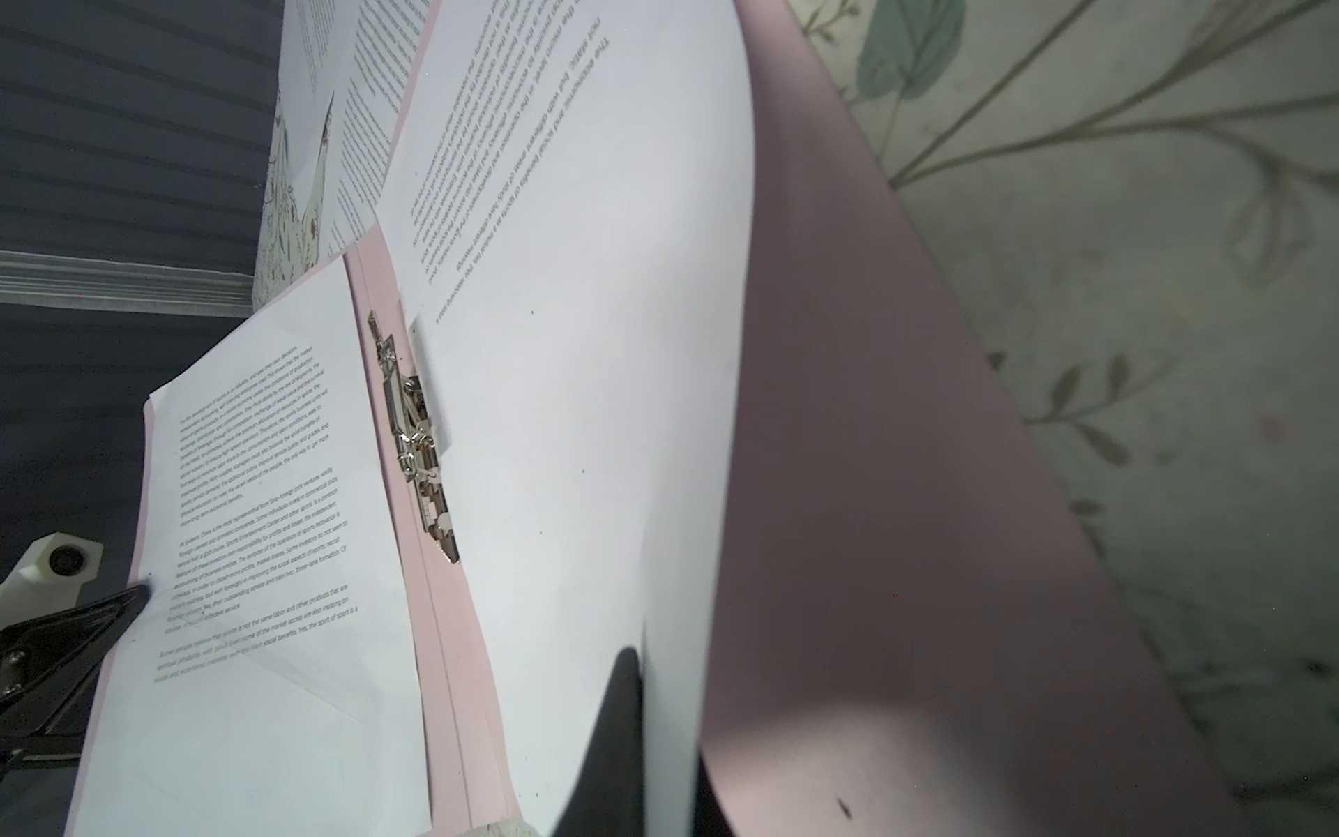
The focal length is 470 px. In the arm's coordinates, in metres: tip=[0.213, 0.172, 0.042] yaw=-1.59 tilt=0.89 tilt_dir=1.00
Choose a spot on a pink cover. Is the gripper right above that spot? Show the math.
Pink cover: pixel (905, 508)
Going straight down, the gripper lands at: (725, 627)
Gap right in the picture ≈ 0.039 m
Gap up in the picture ≈ 0.034 m
Picture right, in the arm's axes = (cos(yaw), sin(yaw)) = (cos(-1.59), sin(-1.59)) = (-0.019, -1.000)
Picture up, in the arm's axes = (-sin(yaw), cos(yaw)) = (1.000, -0.019)
Move = gap right × picture right + gap up × picture up = 0.039 × (-0.019, -1.000) + 0.034 × (1.000, -0.019) = (0.033, -0.040) m
Goal = tip + move = (0.213, 0.172) + (0.033, -0.040) = (0.246, 0.132) m
Distance to move = √(0.033² + (-0.040)²) = 0.052 m
Lined up (within 0.02 m)? 0.052 ≥ 0.02, so no
